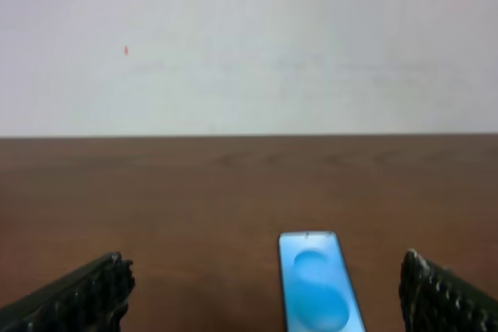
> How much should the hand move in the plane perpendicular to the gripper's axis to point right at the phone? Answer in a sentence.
The lateral and vertical move bringing the gripper in line with the phone is 2.0 inches right and 7.3 inches down.
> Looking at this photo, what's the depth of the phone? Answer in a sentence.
In camera coordinates, the phone has a depth of 11.8 inches.
